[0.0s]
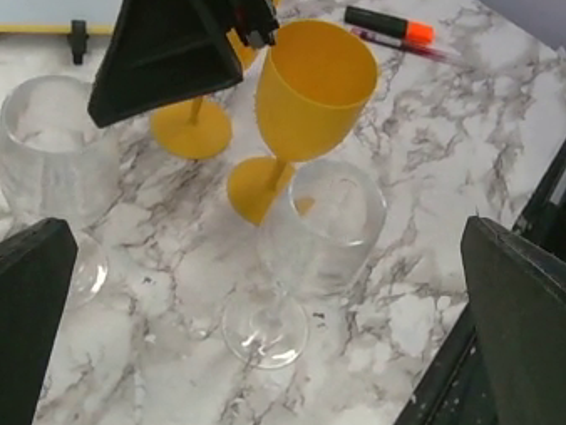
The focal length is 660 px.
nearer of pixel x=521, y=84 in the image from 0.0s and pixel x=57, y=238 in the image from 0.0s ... pixel x=57, y=238 in the image from 0.0s
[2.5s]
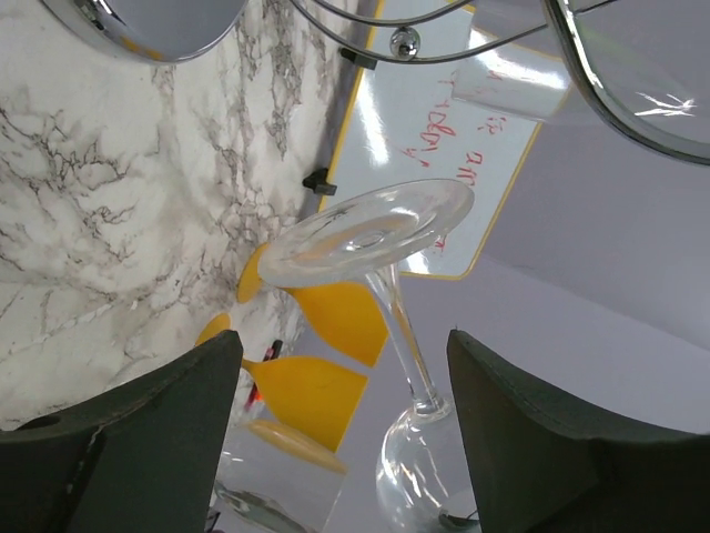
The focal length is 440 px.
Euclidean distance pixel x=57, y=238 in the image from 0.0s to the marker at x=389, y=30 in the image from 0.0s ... 66 cm
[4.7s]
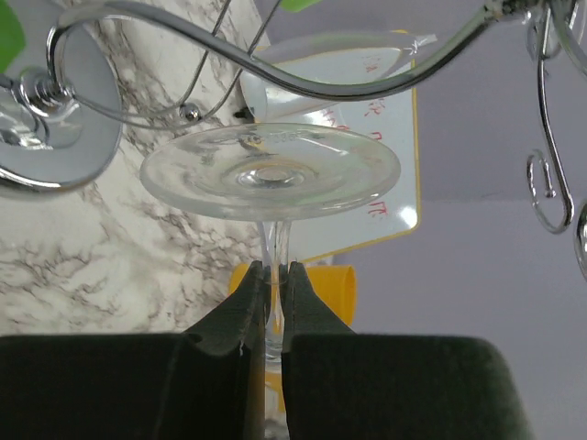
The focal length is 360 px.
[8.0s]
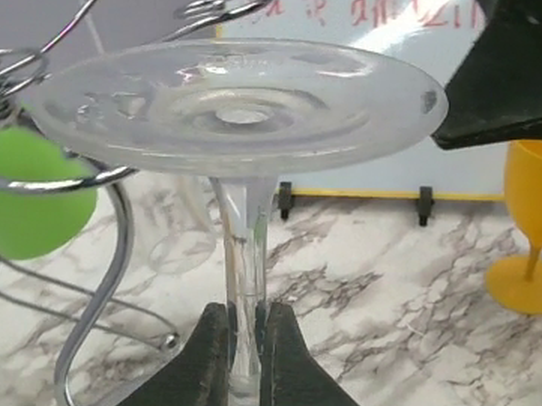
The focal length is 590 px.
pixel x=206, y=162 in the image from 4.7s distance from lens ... 11 cm
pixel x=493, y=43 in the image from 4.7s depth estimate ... 58 cm
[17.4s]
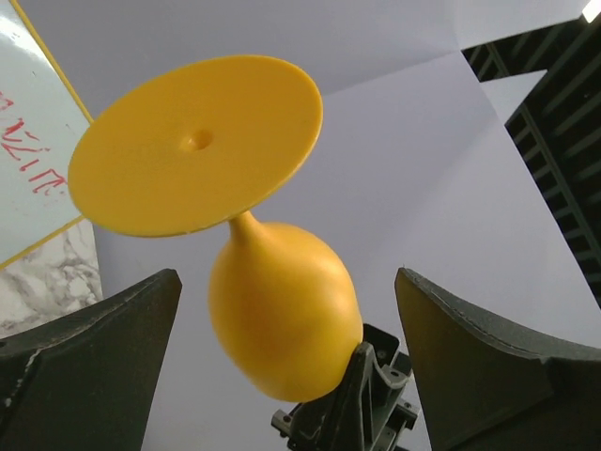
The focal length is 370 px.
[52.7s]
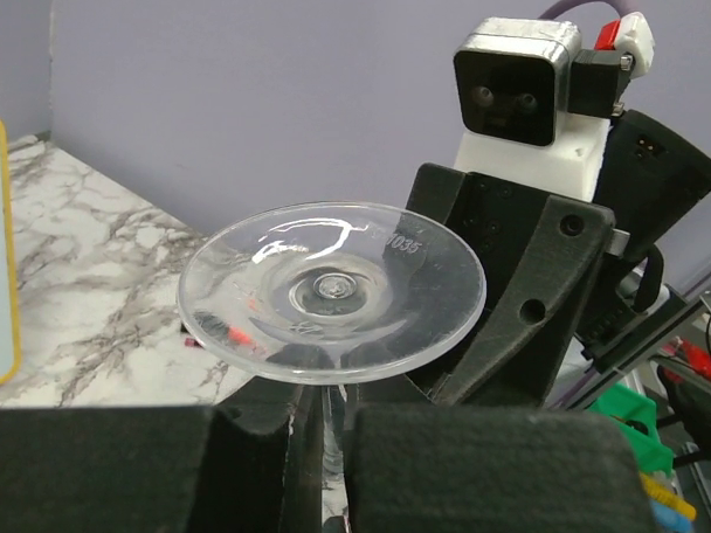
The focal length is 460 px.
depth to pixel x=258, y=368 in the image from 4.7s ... 8 cm
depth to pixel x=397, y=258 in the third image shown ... 100 cm
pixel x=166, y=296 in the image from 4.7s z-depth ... 39 cm
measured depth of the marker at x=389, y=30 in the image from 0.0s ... 74 cm
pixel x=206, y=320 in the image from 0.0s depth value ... 51 cm
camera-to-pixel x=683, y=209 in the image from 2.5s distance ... 70 cm
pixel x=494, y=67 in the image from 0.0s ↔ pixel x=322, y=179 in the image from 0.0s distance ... 47 cm
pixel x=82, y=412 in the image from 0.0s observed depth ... 45 cm
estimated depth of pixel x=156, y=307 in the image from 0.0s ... 50 cm
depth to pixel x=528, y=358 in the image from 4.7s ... 79 cm
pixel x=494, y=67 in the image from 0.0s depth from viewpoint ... 77 cm
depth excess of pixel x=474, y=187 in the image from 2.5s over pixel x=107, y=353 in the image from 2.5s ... 33 cm
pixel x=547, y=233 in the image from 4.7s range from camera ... 89 cm
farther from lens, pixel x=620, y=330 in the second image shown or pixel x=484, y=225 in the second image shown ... pixel x=620, y=330 in the second image shown
